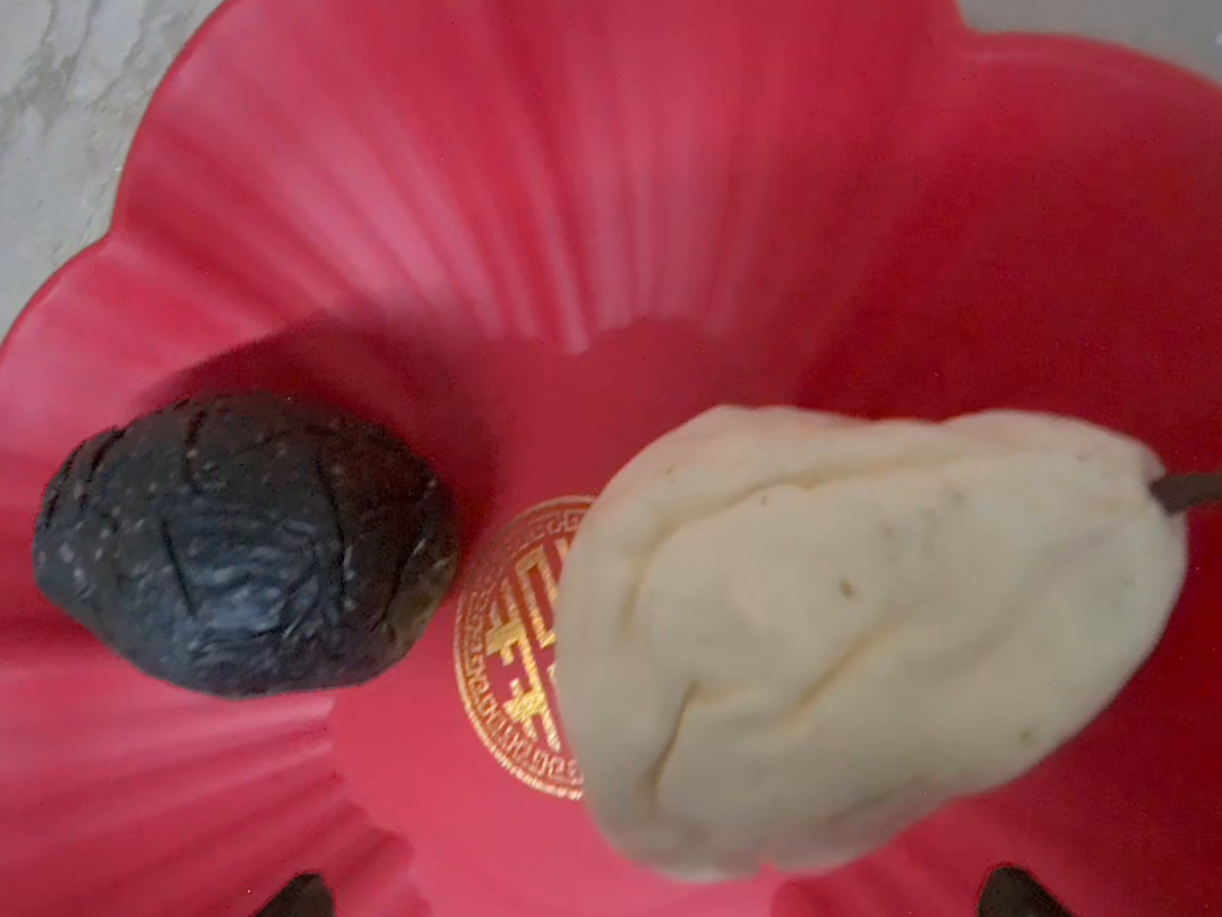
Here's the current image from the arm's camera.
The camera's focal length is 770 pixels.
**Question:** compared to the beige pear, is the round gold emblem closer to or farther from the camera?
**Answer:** Farther.

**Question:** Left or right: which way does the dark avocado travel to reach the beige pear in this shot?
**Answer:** Right.

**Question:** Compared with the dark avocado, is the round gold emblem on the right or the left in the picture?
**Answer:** Right.

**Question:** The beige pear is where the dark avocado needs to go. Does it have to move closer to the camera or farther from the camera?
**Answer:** Closer.

